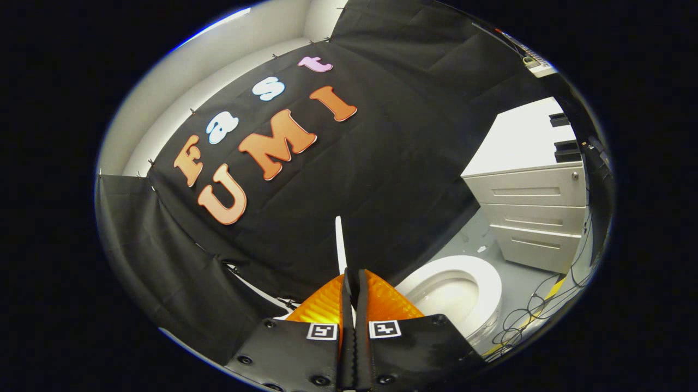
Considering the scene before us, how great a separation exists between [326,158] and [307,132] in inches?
8.88

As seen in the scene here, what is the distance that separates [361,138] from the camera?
107.2 cm

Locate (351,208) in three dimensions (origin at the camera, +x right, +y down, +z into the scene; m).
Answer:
(-0.017, 0.075, 1.127)

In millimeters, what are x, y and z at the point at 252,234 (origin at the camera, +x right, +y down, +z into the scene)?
(-668, 274, 989)

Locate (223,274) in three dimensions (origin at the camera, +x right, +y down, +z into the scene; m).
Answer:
(-0.910, 0.611, 0.847)

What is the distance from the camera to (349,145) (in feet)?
3.489

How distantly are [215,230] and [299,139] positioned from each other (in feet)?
2.973

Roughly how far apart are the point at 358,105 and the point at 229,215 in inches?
46.72

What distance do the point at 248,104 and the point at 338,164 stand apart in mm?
791

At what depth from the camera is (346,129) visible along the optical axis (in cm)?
104.2

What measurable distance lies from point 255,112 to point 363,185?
90.4 cm

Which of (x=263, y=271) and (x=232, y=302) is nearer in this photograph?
(x=232, y=302)

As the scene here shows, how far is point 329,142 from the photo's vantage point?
103.2 cm

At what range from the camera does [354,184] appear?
3.609 ft

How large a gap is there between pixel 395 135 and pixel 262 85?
40.58 inches

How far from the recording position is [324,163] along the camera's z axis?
1043 millimetres

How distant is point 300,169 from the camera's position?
101.0 centimetres

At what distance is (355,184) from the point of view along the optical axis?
43.42 inches

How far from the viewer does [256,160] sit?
0.916 meters
